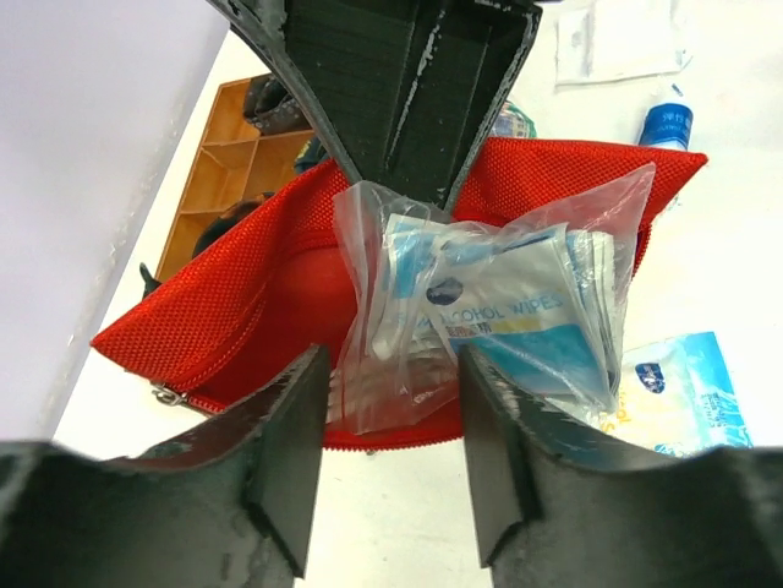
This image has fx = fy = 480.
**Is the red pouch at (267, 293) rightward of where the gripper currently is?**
No

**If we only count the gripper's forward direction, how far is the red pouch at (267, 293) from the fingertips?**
~0.8 cm

